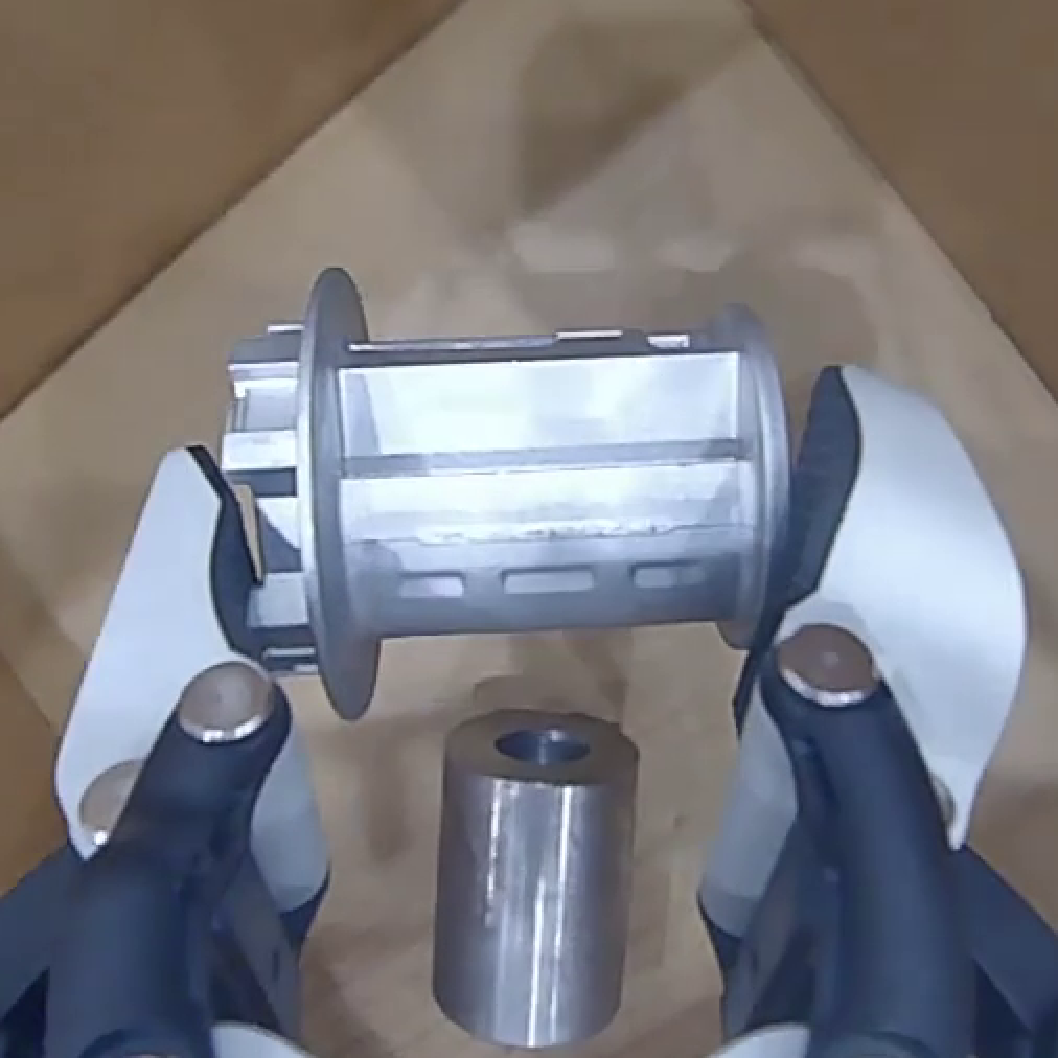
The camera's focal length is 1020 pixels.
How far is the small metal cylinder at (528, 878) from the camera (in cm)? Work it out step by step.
True span ≈ 3.4 cm
Opposite edges: (437, 873), (629, 885)
Apparent span = √((629 − 437)² + (885 − 873)²) = 192 px
Distance from the camera = focal length × true span / apparent span = 1020 × 3.4 / 192 = 18.1 cm
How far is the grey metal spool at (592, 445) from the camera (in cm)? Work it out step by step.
True span ≈ 5.8 cm
Opposite edges: (254, 509), (784, 410)
Apparent span = √((784 − 254)² + (509 − 410)²) = 539 px
Distance from the camera = focal length × true span / apparent span = 1020 × 5.8 / 539 = 11.0 cm
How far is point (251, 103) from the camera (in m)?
0.183
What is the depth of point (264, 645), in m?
0.110
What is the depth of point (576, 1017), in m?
0.177
